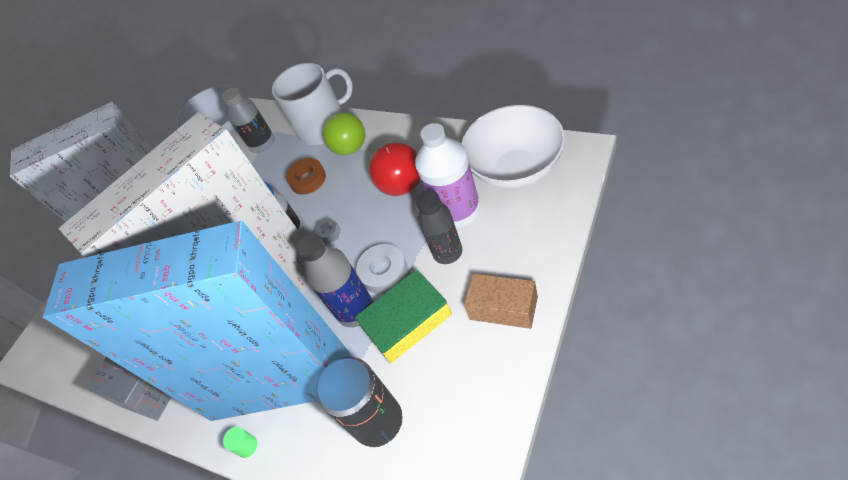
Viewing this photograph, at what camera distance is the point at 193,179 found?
0.651 m

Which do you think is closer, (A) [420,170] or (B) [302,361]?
(B) [302,361]

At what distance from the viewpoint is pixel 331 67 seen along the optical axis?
8.296 feet

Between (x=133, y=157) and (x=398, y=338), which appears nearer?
(x=398, y=338)

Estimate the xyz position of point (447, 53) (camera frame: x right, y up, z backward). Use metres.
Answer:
(0.093, 0.735, -2.401)

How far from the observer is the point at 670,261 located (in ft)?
5.492

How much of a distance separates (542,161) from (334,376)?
1.482 feet

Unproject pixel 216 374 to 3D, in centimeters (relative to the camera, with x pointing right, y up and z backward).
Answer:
(-23.3, -15.1, -68.4)

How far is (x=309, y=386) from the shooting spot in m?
0.735

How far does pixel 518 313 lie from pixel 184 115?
29.66 inches

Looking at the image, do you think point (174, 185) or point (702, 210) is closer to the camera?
point (174, 185)

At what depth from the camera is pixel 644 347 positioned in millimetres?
1557

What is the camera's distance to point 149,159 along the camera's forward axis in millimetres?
655

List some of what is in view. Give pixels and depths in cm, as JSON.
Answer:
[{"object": "bottle", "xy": [248, 121], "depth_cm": 101.1}]

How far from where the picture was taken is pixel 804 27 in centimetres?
203.4

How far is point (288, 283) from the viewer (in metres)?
0.643

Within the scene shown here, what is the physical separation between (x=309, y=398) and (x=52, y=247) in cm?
201.0

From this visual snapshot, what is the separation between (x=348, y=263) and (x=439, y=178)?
0.526 feet
